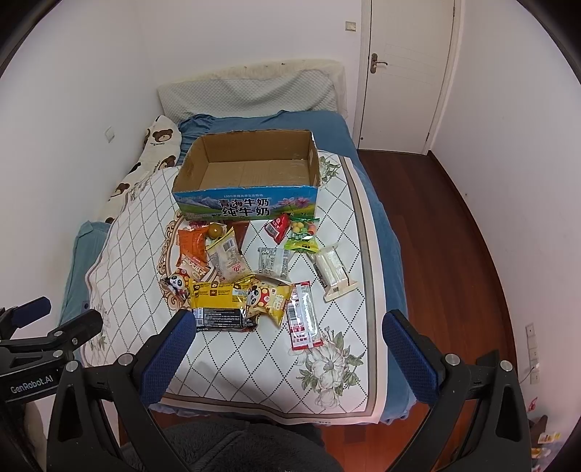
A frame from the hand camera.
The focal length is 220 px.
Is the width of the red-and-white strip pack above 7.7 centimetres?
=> No
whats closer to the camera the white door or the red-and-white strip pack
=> The red-and-white strip pack
